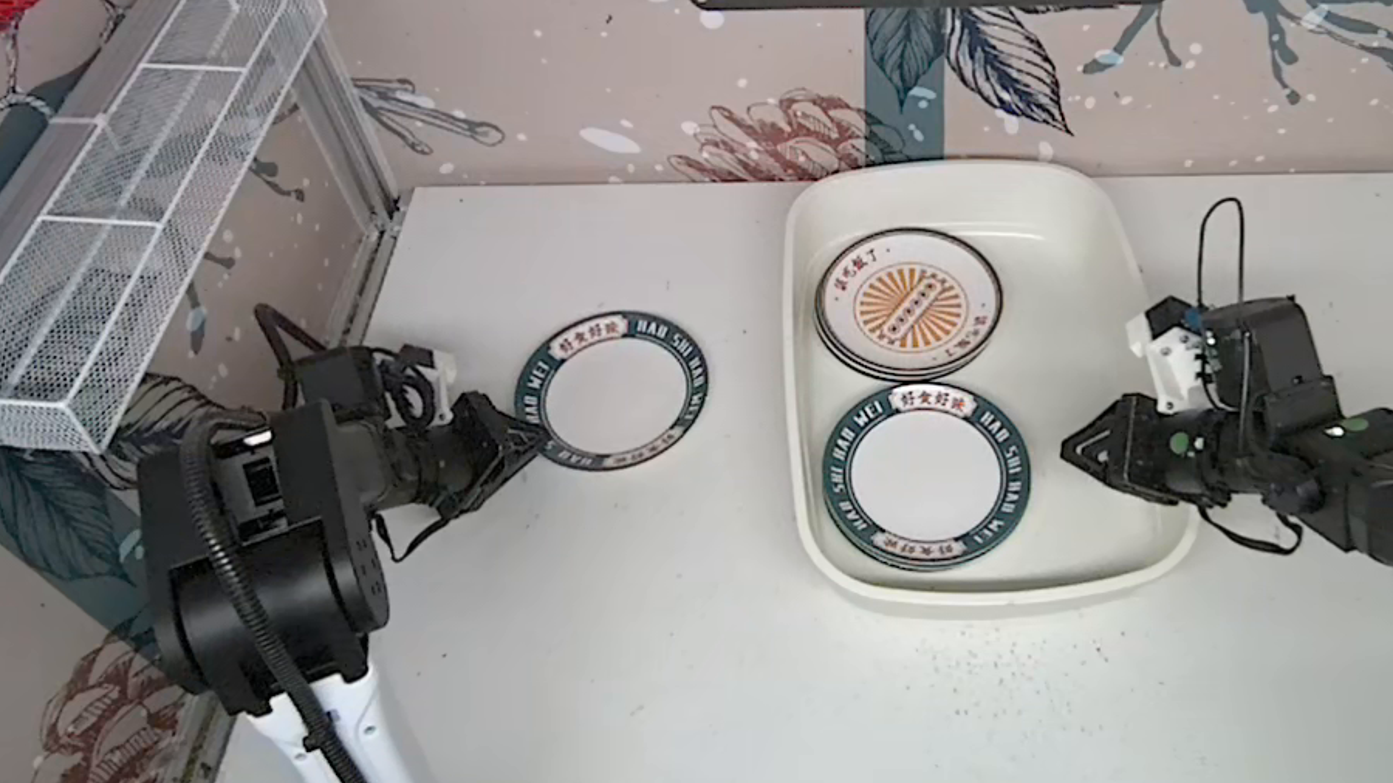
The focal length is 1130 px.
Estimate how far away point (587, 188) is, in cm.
124.7
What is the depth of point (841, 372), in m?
1.07
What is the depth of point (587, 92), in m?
1.18
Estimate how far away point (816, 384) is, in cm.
106.0
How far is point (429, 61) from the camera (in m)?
1.15
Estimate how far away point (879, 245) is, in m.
1.14
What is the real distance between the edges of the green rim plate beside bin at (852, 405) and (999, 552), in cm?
18.6
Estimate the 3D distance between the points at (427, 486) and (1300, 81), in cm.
93.4
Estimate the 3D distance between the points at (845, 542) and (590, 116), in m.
0.56
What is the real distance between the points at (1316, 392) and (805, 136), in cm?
67.2
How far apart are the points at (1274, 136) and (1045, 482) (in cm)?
50.1
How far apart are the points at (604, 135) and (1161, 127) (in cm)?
60.9
